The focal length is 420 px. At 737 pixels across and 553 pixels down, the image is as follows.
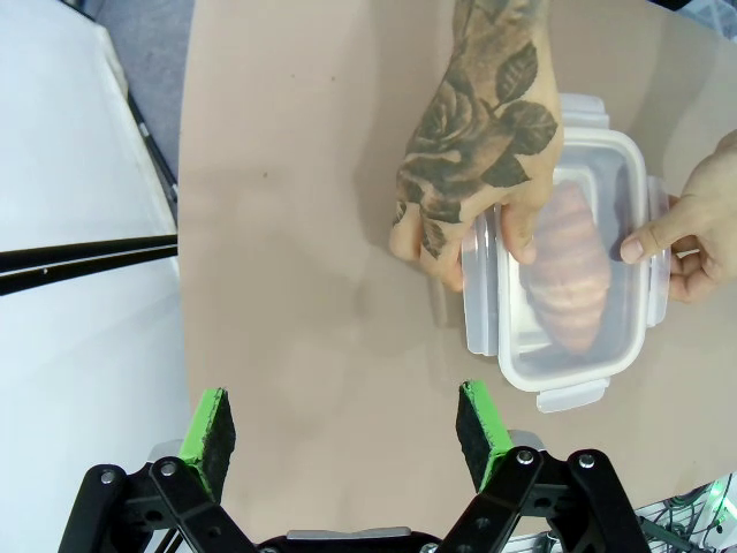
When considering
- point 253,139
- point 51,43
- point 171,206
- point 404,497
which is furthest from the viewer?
point 171,206

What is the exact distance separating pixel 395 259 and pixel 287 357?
125 millimetres

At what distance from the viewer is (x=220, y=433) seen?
0.122 m

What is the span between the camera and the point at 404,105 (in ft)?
1.047

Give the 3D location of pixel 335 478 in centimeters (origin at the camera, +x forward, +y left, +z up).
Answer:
(37.6, 3.2, -19.1)

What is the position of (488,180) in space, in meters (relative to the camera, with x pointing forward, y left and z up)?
(0.221, -0.067, 0.057)

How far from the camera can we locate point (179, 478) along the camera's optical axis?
8.7cm

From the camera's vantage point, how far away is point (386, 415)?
36.5 cm

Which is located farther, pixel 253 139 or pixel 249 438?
pixel 249 438

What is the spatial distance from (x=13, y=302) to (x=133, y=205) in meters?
0.570

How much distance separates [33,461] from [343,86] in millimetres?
663

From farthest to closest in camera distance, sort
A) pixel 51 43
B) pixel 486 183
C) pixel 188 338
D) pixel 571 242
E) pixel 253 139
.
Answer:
1. pixel 51 43
2. pixel 188 338
3. pixel 253 139
4. pixel 571 242
5. pixel 486 183

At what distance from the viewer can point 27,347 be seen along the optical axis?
51.1 cm

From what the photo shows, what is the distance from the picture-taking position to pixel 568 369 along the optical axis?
31.5 centimetres

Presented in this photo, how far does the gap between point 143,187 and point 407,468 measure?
112.5 cm

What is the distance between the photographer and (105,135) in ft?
3.200

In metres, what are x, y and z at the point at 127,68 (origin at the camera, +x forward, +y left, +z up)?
(1.134, 0.825, 0.732)

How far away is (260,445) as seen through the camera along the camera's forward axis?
0.369 m

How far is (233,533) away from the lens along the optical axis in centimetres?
7.2

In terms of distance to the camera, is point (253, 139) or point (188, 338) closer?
point (253, 139)

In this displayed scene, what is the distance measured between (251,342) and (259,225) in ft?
0.332

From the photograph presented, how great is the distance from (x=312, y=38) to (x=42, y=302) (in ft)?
2.090

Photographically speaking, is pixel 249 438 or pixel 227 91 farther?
pixel 249 438
